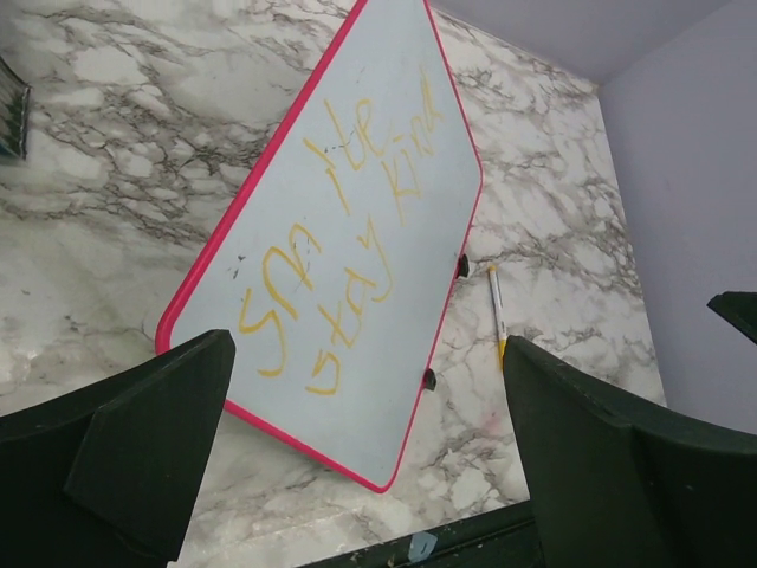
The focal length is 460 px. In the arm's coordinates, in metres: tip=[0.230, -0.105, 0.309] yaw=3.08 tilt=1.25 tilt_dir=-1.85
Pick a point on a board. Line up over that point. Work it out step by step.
Board: pixel (327, 265)
Where the gripper would land: (184, 403)
Error right in the picture ≈ 0.062 m
Error up in the picture ≈ 0.092 m
Picture right, in the arm's axes = (cos(yaw), sin(yaw)) = (cos(3.08), sin(3.08)) = (-0.998, 0.062)
Picture up, in the arm's axes = (-sin(yaw), cos(yaw)) = (-0.062, -0.998)
Move = error right × picture right + error up × picture up = 0.062 × (-0.998, 0.062) + 0.092 × (-0.062, -0.998) = (-0.068, -0.088) m
Goal = tip + move = (0.230, -0.105) + (-0.068, -0.088) = (0.162, -0.193) m
Length of the move = √((-0.068)² + (-0.088)²) = 0.111 m
Lined up to begin with (within 0.02 m)? 0.111 ≥ 0.02, so no
